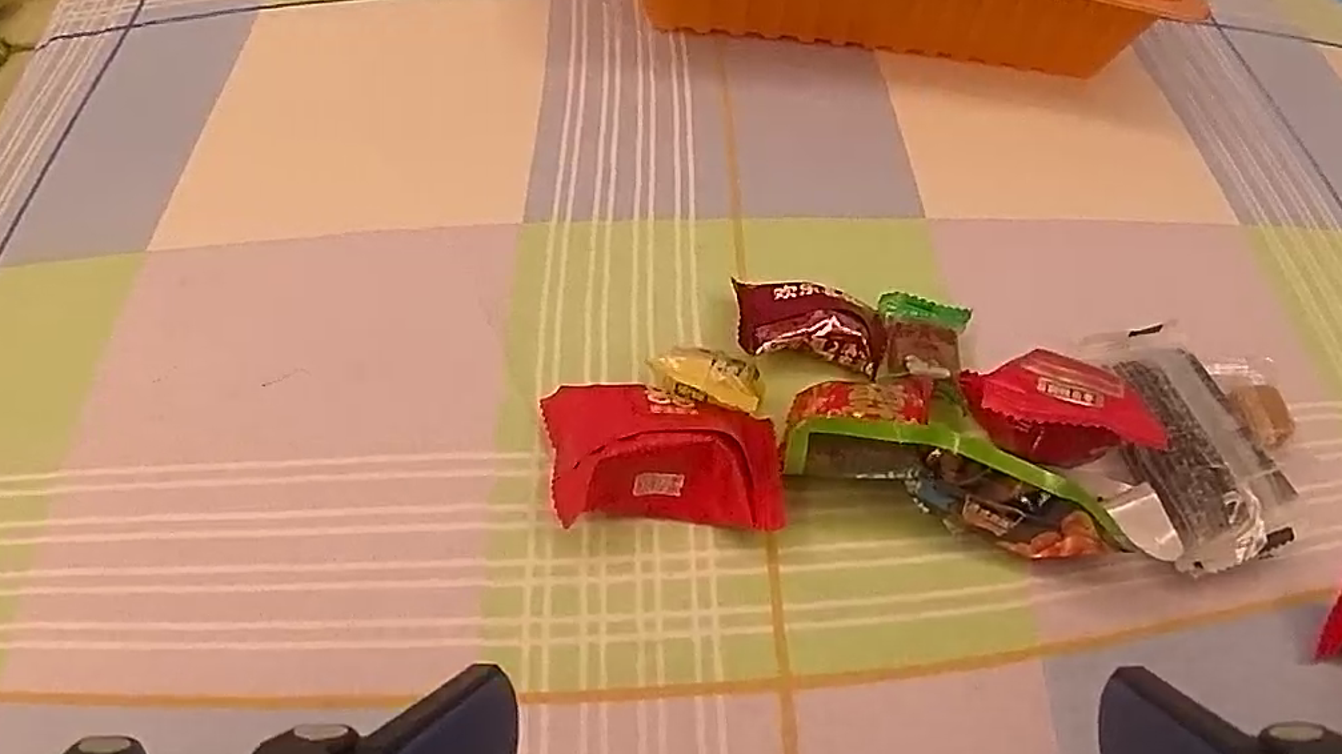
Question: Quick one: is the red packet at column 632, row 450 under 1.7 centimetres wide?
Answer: nope

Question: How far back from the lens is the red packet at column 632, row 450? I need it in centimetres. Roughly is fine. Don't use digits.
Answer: twenty-five centimetres

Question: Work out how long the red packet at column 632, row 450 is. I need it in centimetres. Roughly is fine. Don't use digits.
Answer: six centimetres

